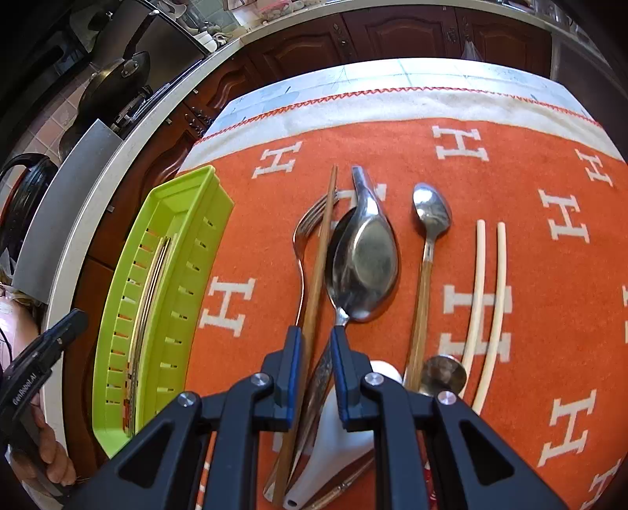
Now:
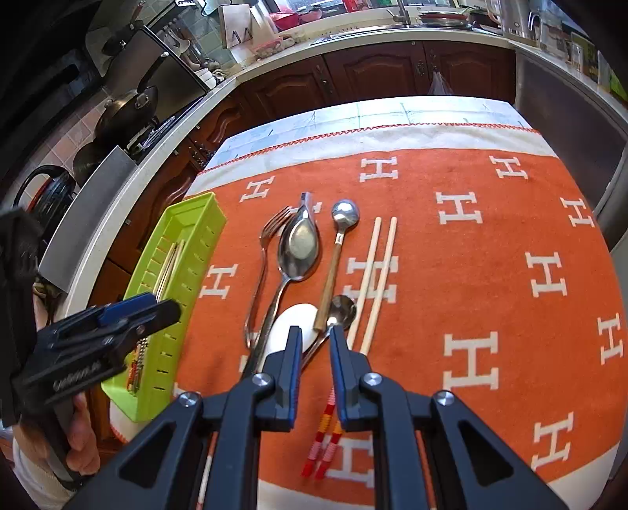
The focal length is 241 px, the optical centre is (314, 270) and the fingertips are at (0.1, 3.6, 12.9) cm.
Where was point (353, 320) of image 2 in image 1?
[459, 393]
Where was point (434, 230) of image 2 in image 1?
[547, 248]
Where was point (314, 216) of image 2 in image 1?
[383, 208]
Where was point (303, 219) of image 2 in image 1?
[371, 214]
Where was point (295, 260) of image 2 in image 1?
[362, 286]
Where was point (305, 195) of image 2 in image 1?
[358, 170]
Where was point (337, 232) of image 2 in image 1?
[423, 240]
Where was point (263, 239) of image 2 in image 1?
[299, 241]
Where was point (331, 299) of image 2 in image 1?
[423, 359]
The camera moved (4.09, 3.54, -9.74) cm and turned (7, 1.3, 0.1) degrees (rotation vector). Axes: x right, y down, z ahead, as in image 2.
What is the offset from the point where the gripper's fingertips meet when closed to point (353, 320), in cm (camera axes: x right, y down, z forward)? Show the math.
In image 1: (459, 393)
Lens distortion: too large to triangulate
Estimated depth ≈ 18.5 cm
Right of the camera = (x - centre x) × depth / focal length = (353 - 314) × 18.5 / 241 = 3.0 cm
Down from the camera = (y - centre y) × depth / focal length = (320 - 270) × 18.5 / 241 = 3.8 cm
From the fingertips = (right, down, depth) - fingertips = (3.0, 3.8, 18.5) - (0.1, 3.6, 12.9) = (2.9, 0.2, 5.6) cm
Is that point where the fingertips would close? no
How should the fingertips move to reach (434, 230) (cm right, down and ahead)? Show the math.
In image 1: (547, 248)
Lens distortion: too large to triangulate
Estimated depth ≈ 20.4 cm
Right of the camera ≈ 11.2 cm
Down from the camera ≈ -3.8 cm
From the fingertips = (right, down, depth) - fingertips = (11.2, -3.8, 20.4) - (0.1, 3.6, 12.9) = (11.1, -7.4, 7.5) cm
Is that point where the fingertips would close? no
